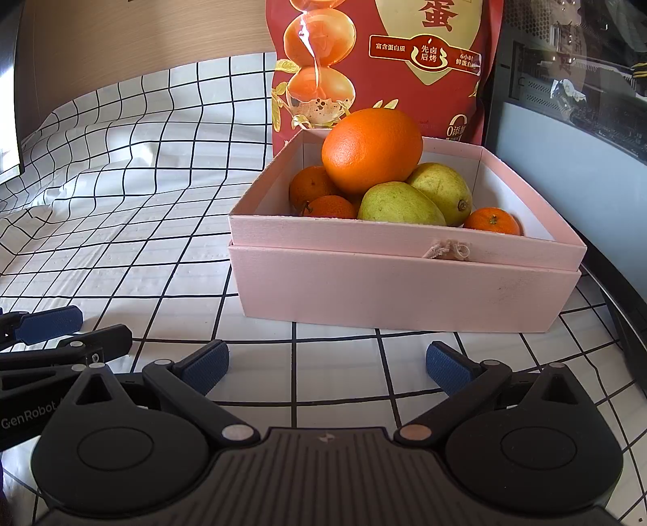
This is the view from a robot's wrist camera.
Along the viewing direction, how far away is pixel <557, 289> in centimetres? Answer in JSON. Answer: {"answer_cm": 13.8}
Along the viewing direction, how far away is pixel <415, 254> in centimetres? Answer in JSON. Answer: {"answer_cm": 13.7}
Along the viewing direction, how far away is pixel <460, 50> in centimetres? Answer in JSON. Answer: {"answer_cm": 22.1}
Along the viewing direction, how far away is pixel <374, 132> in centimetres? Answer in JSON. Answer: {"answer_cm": 19.5}
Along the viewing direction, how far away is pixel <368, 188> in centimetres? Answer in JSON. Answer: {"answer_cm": 21.3}
